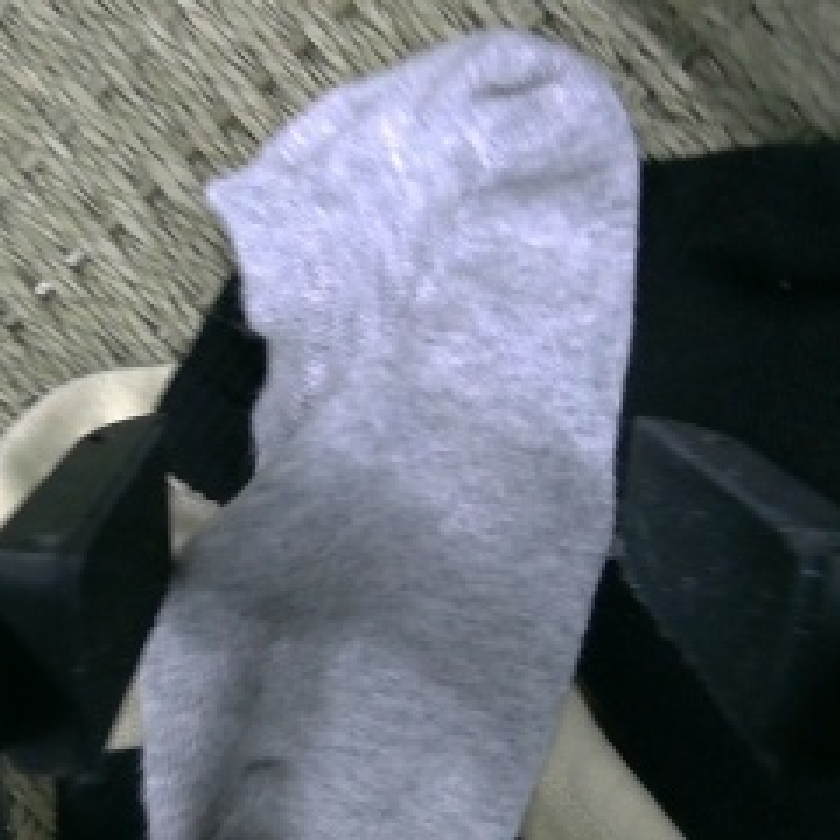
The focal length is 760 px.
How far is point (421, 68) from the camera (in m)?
0.116
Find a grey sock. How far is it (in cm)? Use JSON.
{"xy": [365, 645], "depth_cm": 11.8}
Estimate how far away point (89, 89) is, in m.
0.153
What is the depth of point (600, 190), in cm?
11.2
